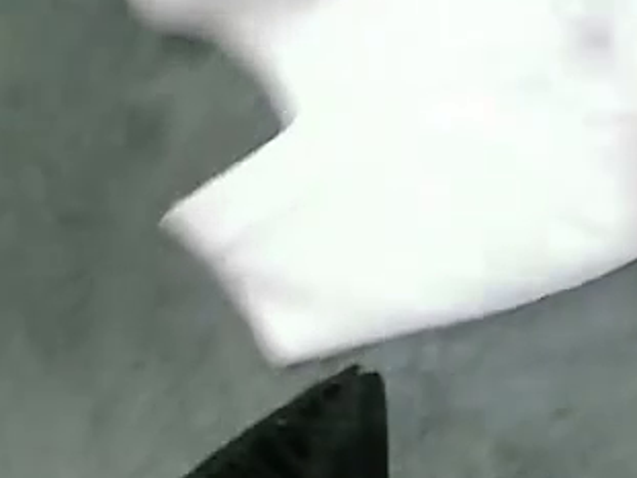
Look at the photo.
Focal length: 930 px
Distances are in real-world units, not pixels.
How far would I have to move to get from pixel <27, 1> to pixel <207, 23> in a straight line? 0.044 m
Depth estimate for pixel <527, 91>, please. 0.233 m
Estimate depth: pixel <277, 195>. 0.247 m
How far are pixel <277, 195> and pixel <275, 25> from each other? 0.043 m
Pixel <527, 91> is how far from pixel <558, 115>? 0.010 m
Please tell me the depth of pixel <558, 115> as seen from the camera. 0.233 m
